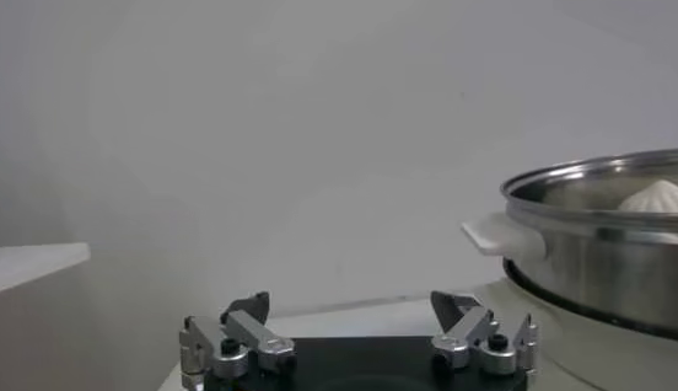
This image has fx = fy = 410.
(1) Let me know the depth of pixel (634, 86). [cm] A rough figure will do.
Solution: Pixel (634, 86) sits about 63 centimeters away.
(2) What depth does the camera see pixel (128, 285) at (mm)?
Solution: It's 689 millimeters away.
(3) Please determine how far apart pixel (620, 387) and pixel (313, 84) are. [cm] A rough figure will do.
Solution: 52 centimeters or so.
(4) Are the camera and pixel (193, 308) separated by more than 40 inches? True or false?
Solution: false
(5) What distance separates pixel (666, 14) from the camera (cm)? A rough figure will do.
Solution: Looks like 61 centimeters.
